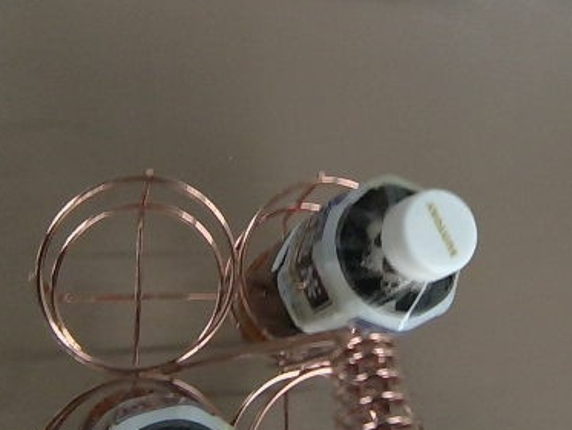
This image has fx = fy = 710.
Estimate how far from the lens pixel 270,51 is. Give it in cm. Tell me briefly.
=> The z-distance from the camera to pixel 270,51 is 51cm.
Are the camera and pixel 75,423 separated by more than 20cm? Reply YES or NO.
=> YES
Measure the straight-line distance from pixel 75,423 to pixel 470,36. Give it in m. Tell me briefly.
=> The Euclidean distance from pixel 75,423 to pixel 470,36 measures 0.39m.
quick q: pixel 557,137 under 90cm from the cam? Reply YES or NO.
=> YES
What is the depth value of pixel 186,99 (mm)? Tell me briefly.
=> The depth of pixel 186,99 is 496mm.
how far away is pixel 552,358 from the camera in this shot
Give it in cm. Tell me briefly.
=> Pixel 552,358 has a depth from the camera of 51cm.
